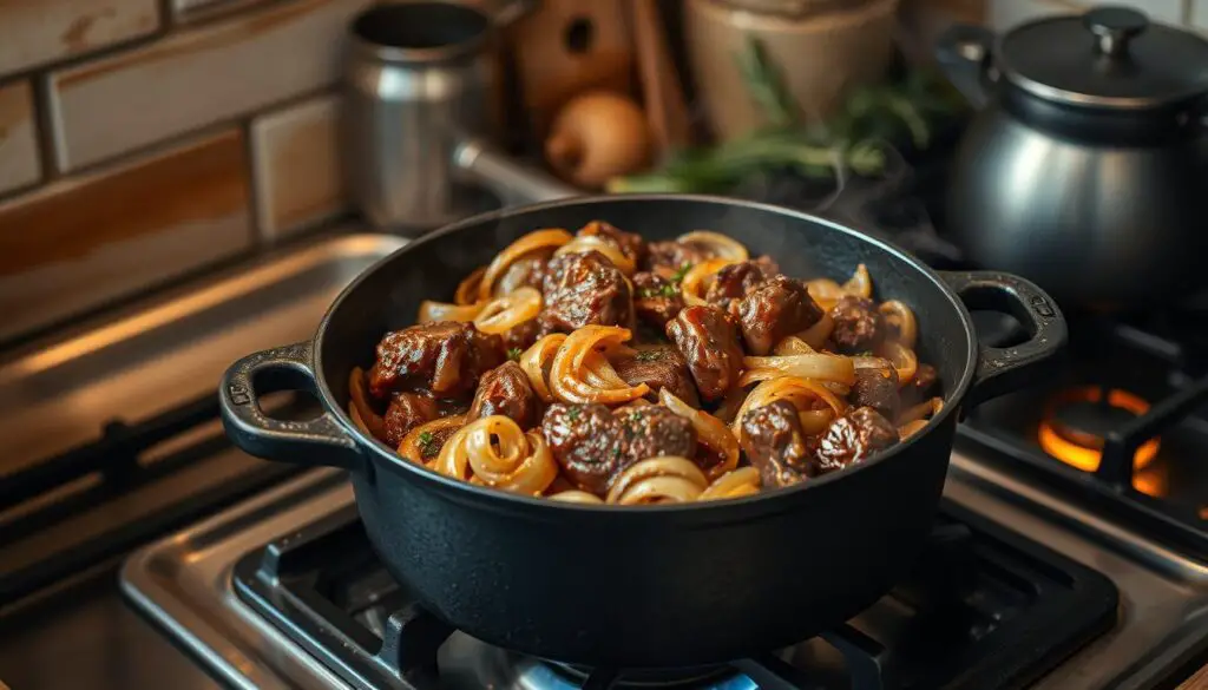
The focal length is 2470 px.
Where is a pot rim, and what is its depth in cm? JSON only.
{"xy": [694, 507], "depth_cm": 91.5}
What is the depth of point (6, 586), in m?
1.12
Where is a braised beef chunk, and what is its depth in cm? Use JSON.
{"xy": [611, 440], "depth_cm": 98.5}
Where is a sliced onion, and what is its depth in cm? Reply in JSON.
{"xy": [788, 393], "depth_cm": 102.8}
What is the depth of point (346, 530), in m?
1.14
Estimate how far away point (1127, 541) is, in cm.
113.7
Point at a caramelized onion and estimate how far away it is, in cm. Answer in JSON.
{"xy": [799, 367], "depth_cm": 105.0}
